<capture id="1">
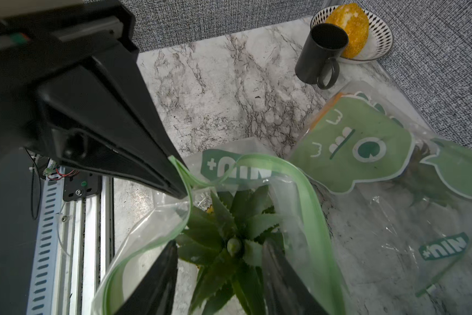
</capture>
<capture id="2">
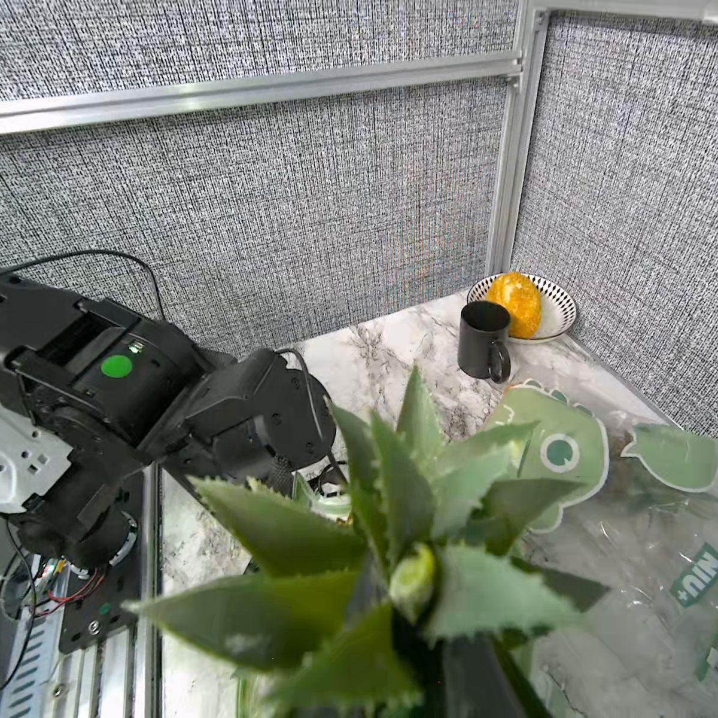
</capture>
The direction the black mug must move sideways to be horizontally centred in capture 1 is left.
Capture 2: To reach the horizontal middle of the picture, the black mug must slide left.
